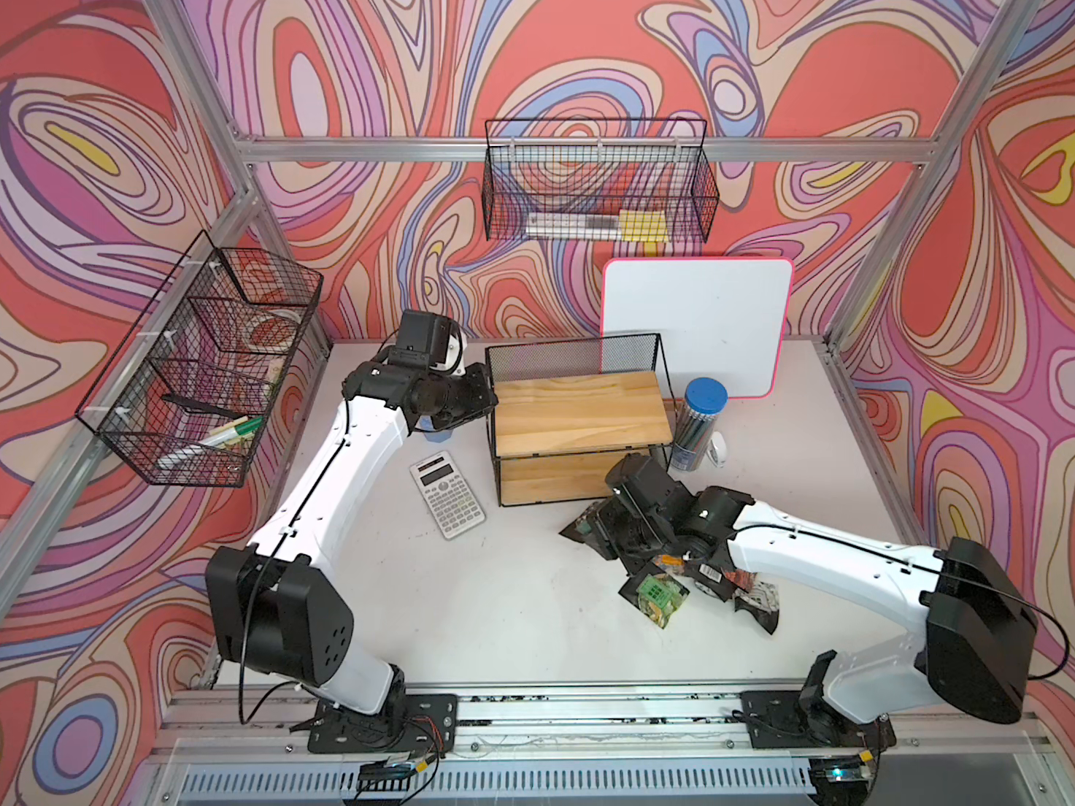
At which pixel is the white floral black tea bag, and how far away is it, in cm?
(763, 601), 84.9 cm
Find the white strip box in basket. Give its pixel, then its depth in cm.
(546, 225), 82.9 cm
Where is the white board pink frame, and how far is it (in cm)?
(725, 320), 99.2 cm
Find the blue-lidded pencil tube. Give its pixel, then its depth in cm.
(703, 398), 87.0 cm
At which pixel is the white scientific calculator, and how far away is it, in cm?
(452, 505), 95.0 cm
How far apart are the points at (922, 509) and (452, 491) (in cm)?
86.0
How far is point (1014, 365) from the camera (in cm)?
77.6
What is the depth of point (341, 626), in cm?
47.0
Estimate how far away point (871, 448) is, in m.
1.076
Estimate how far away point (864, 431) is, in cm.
111.4
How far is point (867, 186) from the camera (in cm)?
98.4
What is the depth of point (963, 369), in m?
0.871
